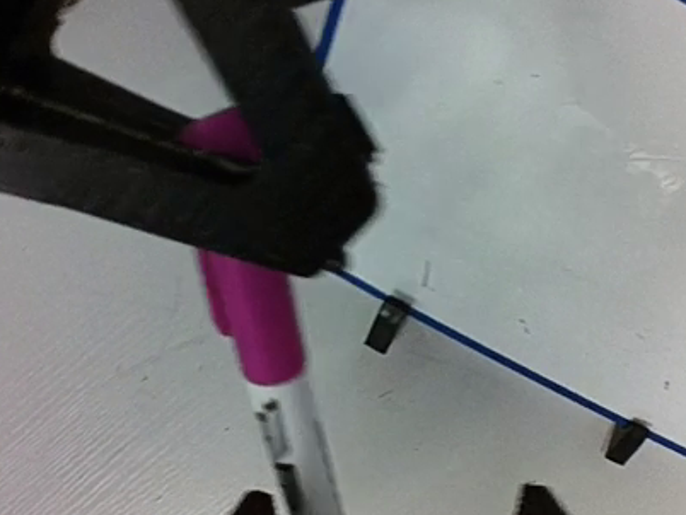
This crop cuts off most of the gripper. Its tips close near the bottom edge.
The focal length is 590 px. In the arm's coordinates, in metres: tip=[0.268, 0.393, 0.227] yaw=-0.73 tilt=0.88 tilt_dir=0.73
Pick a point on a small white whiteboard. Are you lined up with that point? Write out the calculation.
Small white whiteboard: pixel (633, 208)
Spot straight below the gripper: (351, 477)
Offset right in the image ~ 0.111 m
Offset up in the image ~ 0.106 m
Image right, in the arm's axes = (cos(yaw), sin(yaw)) = (cos(-0.73), sin(-0.73)) = (0.745, -0.667)
Image up, in the arm's axes = (-sin(yaw), cos(yaw)) = (0.667, 0.745)
Move = offset right * image right + offset up * image up = 0.111 * (0.745, -0.667) + 0.106 * (0.667, 0.745) = (0.153, 0.005) m
New position = tip + move = (0.268, 0.393) + (0.153, 0.005) = (0.421, 0.398) m
Length of the move = sqrt(0.153**2 + 0.005**2) = 0.153 m
Lined up (within 0.02 m)? 0.153 >= 0.02, so no
